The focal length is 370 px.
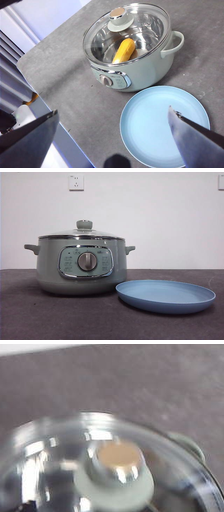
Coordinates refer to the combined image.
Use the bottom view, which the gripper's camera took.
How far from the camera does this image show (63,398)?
2.296ft

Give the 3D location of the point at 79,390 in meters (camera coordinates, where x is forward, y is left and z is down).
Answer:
(0.728, 0.061, -0.071)

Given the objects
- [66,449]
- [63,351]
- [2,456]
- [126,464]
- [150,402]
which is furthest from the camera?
[63,351]

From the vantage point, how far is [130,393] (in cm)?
74.9

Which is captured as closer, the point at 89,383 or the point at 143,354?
the point at 89,383

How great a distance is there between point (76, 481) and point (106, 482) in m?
0.03

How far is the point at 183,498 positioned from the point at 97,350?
524 mm

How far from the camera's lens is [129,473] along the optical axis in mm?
321

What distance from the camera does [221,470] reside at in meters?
0.61

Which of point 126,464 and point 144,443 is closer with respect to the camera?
point 126,464

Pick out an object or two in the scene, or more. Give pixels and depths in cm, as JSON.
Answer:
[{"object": "lid", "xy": [96, 509], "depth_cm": 33.2}]

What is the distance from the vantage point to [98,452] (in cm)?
32.8

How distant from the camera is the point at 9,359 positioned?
775 millimetres

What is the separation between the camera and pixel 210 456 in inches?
24.91

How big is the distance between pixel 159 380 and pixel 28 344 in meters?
0.28

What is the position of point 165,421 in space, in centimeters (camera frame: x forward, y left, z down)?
(69.0, -9.8, -1.2)

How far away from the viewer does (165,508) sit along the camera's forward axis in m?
0.44

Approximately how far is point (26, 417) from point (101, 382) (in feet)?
0.59
